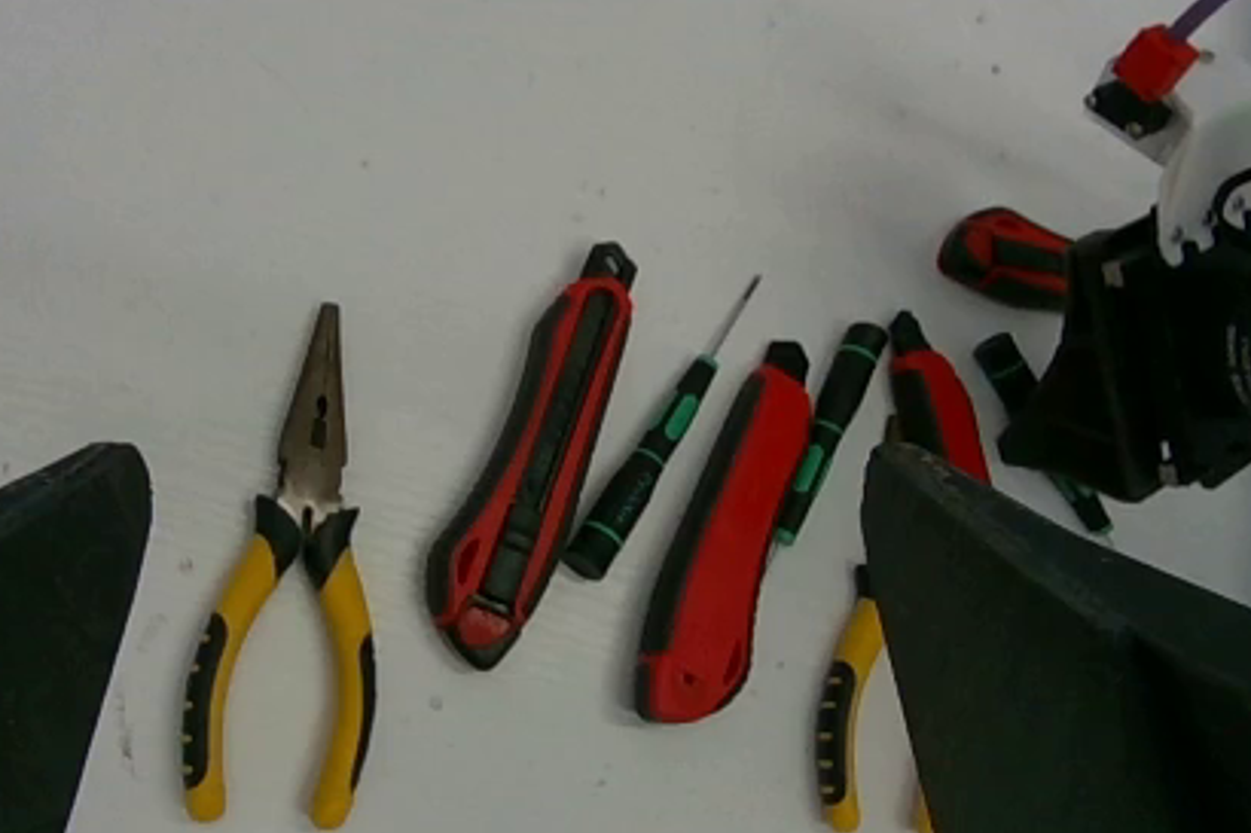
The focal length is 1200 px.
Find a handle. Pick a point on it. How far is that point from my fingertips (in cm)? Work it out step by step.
Where the fingertips would meet: pixel (500, 469), depth ≈ 14.9 cm
Handle: pixel (694, 663), depth ≈ 40.2 cm
Ahead = object depth - fingertip depth = 40.2 - 14.9 = 25.3 cm
Right of the fingertips ≈ 5.5 cm
Down from the fingertips ≈ 9.3 cm
Distance = sqrt(ahead^2 + right^2 + down^2) = sqrt(25.3^2 + 5.5^2 + 9.3^2) = 27.5 cm
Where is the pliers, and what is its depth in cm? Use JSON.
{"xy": [306, 520], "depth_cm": 37.4}
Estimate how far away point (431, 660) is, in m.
0.388
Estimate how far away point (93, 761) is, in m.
0.341
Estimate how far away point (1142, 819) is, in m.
0.080
